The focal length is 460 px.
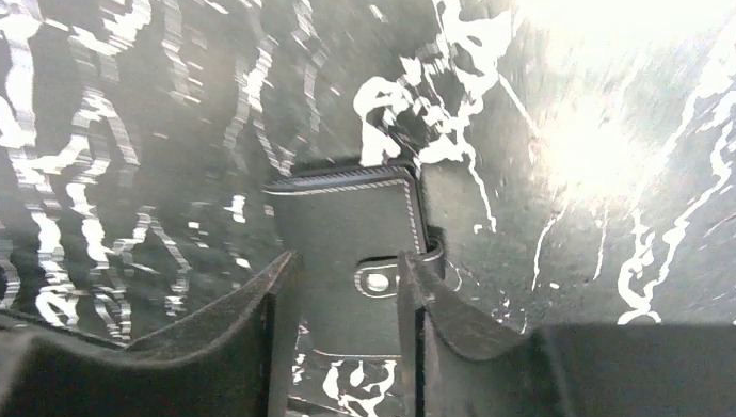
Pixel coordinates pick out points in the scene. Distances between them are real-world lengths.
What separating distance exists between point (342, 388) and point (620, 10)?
0.252 metres

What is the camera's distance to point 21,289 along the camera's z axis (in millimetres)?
318

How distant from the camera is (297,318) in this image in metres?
0.142

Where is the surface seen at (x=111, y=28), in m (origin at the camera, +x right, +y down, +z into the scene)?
(-0.124, -0.087, 0.222)

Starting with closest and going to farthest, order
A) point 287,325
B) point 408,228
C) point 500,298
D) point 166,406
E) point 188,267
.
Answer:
point 166,406
point 287,325
point 408,228
point 500,298
point 188,267

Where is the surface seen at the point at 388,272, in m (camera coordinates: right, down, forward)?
(0.010, 0.031, 0.223)

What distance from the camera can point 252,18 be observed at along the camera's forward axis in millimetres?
206

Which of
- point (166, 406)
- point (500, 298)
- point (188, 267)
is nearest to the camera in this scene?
point (166, 406)

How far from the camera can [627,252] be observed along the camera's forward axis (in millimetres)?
216

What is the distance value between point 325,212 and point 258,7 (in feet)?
0.319

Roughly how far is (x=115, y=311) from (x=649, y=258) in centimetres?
31.9

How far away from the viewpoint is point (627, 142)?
0.196m

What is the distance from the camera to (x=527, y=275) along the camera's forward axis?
9.16 inches

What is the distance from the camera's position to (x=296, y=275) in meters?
0.136

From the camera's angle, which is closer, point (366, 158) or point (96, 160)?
point (366, 158)

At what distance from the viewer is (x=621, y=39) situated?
0.180 m

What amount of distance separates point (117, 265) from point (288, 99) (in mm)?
163

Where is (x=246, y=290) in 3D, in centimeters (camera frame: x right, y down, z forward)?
(-2.8, 1.9, 10.8)

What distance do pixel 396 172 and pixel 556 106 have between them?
75 mm

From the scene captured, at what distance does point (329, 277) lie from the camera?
238 mm

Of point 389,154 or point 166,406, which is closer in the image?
point 166,406

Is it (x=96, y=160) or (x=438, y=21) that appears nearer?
(x=438, y=21)

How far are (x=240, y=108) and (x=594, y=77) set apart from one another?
160 millimetres
